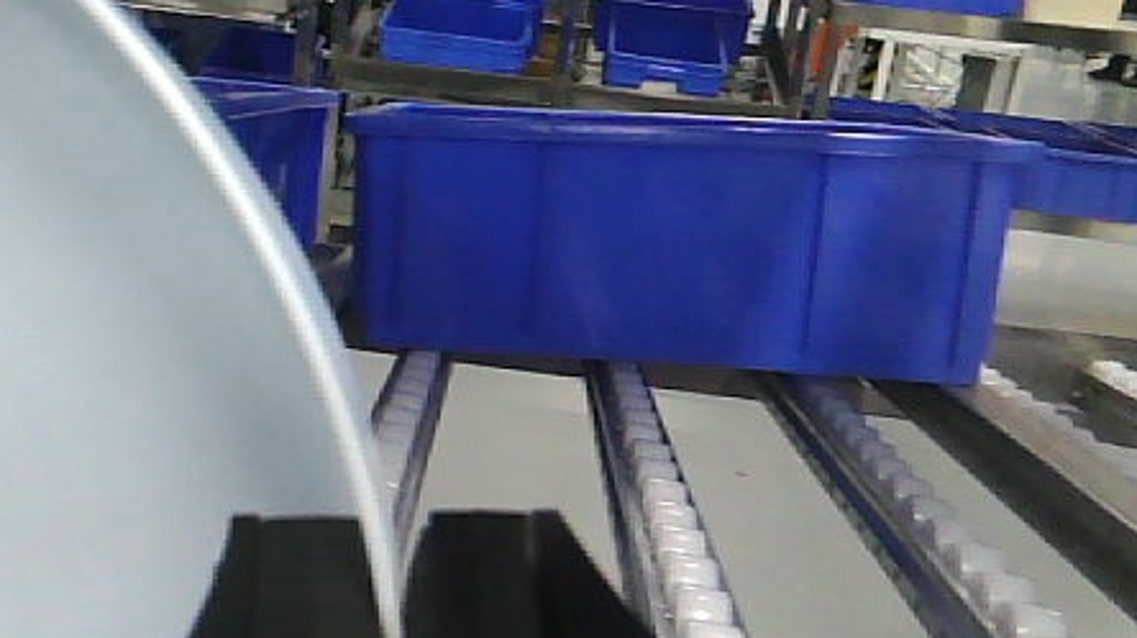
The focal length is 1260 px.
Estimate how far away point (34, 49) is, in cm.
14.0
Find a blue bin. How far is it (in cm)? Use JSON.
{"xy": [810, 247], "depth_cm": 88.4}
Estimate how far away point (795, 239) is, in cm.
88.3
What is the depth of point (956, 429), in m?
0.850
